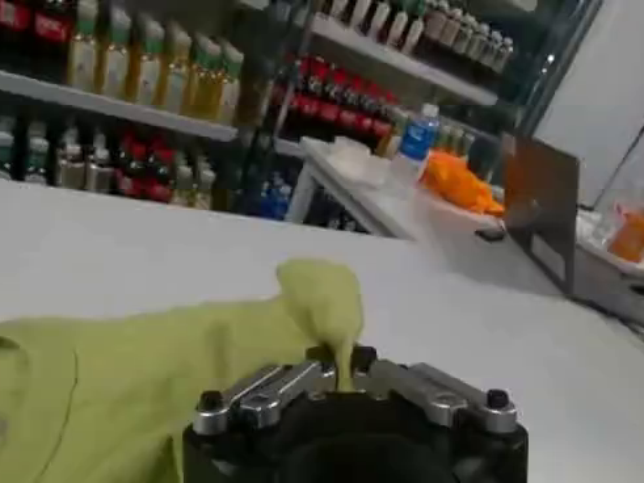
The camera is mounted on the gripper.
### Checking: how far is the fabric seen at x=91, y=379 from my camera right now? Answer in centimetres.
Approximately 25.0 centimetres.

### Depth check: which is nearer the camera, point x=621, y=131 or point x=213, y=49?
Point x=213, y=49.

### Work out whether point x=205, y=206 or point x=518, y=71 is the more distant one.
Point x=518, y=71.

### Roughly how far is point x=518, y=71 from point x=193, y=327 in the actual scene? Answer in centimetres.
Approximately 171.4 centimetres.

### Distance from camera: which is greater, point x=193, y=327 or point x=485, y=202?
Point x=485, y=202.

